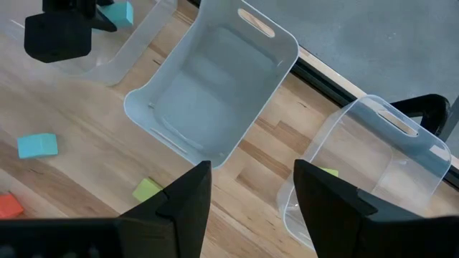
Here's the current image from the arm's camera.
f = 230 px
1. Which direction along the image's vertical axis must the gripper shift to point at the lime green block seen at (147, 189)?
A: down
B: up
A
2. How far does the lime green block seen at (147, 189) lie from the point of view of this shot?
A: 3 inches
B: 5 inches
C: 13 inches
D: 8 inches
C
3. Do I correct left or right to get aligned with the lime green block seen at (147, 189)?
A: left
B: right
A
